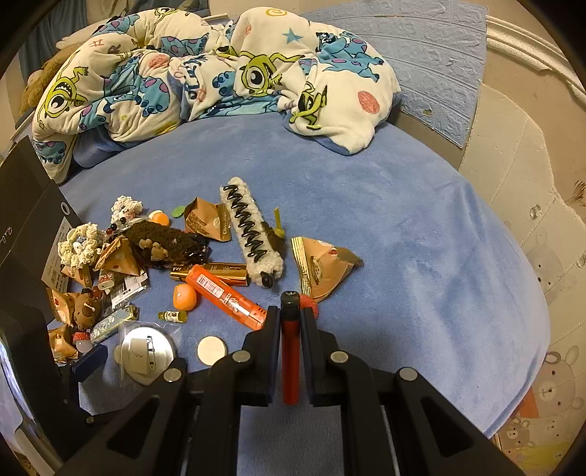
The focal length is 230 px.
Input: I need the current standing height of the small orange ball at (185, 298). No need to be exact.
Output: 2cm
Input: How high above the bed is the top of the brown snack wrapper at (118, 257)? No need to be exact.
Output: 6cm
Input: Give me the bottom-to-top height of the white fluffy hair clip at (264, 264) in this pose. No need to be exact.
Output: 4cm
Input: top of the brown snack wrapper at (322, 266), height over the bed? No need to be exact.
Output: 4cm
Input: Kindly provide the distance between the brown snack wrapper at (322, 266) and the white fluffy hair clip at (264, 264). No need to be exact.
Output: 5cm
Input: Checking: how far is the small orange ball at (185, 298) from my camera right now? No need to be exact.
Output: 18cm
